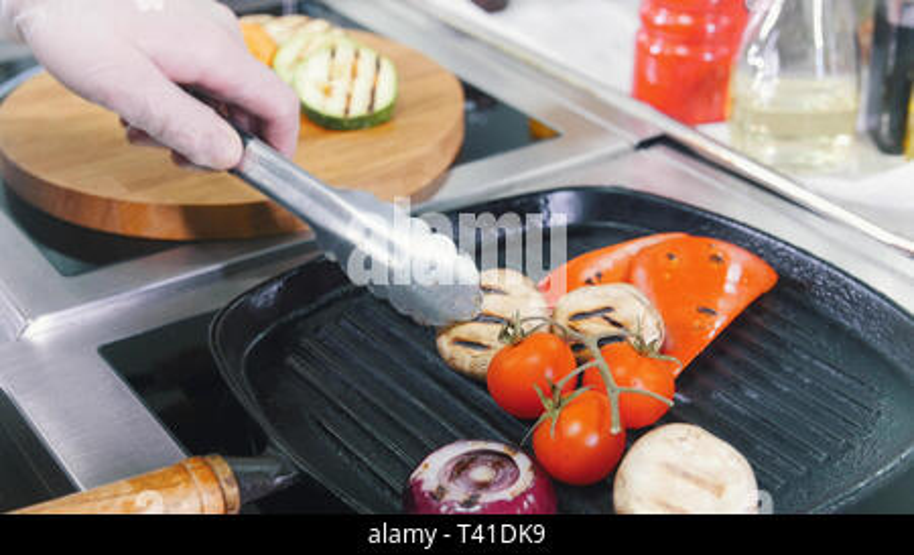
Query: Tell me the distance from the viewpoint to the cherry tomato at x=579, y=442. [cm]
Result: 76.5cm from the camera.
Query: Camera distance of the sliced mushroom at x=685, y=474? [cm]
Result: Its depth is about 75.2cm.
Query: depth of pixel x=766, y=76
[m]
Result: Roughly 1.075m from the viewpoint.
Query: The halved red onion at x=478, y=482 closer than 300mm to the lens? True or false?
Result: false
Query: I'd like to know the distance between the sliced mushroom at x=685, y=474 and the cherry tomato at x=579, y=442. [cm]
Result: They're about 4.9cm apart.
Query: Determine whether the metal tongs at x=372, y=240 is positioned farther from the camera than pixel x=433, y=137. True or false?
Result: false
